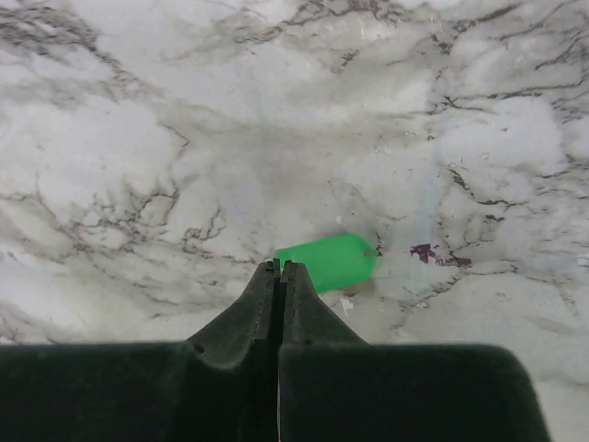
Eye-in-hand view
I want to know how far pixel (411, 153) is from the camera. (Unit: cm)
16.0
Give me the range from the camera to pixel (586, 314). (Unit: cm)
16.1
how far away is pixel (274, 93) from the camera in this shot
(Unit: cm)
16.9
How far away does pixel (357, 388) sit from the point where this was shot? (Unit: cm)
3.0
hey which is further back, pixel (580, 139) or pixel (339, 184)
pixel (339, 184)
